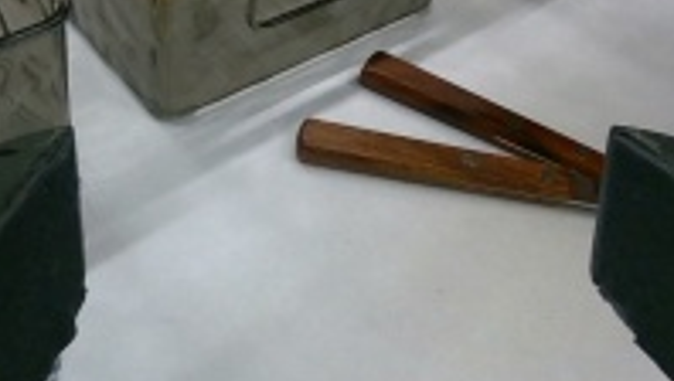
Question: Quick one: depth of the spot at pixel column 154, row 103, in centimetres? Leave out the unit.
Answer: 26.1

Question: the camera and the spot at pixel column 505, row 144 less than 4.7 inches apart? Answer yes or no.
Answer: No.

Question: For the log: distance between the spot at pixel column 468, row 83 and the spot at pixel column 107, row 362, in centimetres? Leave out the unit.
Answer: 18.5

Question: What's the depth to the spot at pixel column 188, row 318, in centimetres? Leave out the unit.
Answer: 21.9

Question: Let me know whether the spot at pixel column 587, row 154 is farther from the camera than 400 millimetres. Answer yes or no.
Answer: No.

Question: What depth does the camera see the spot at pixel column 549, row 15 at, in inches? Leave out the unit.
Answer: 14.0

